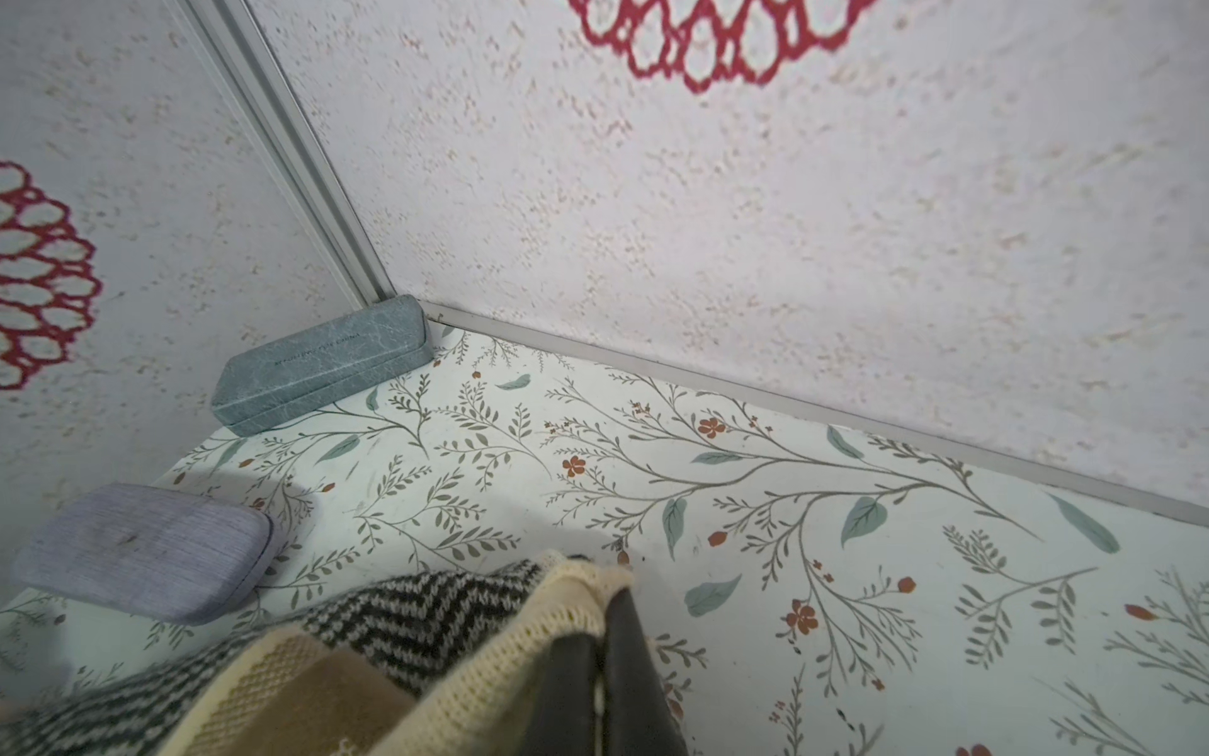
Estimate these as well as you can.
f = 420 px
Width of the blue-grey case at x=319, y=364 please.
6.8 centimetres

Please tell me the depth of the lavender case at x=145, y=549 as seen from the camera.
23.6 centimetres

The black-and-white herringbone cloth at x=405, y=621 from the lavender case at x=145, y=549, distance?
17.6 centimetres

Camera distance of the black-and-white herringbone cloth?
18.7 centimetres

